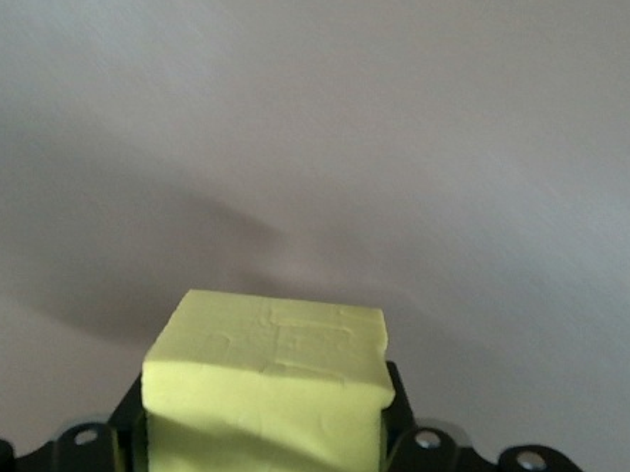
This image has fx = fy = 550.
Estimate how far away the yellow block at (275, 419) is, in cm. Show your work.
Physical size ≈ 5.5 cm
Edges: (148, 409), (381, 429)
Size in pixels = sqrt((381 - 148)^2 + (429 - 409)^2) = 234 px
Distance = focal length * physical size / size in pixels = 550 * 5.5 / 234 = 12.9 cm
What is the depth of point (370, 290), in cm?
25.0
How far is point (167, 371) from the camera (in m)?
0.129
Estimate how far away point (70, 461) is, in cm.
10.6
